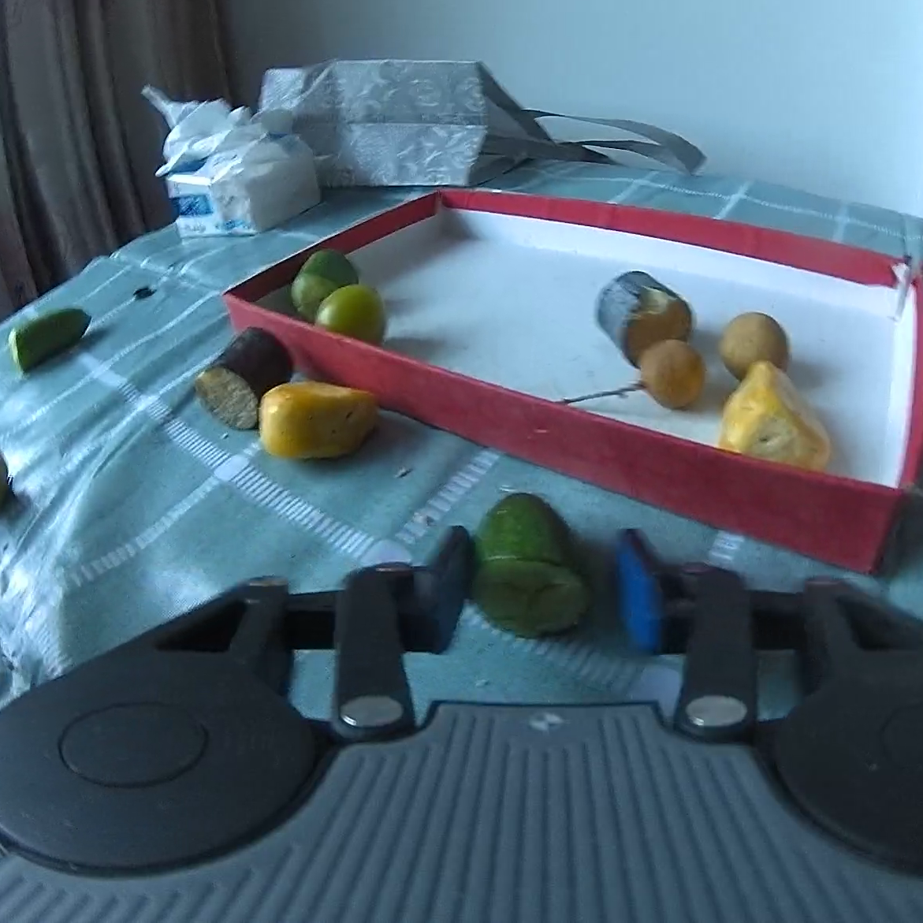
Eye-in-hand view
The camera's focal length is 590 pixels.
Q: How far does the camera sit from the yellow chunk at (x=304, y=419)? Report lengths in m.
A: 0.203 m
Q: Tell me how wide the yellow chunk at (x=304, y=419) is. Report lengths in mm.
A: 28 mm
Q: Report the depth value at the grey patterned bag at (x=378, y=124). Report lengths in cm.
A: 50.5 cm
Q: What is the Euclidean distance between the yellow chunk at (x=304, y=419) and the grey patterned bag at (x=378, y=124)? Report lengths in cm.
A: 41.3 cm
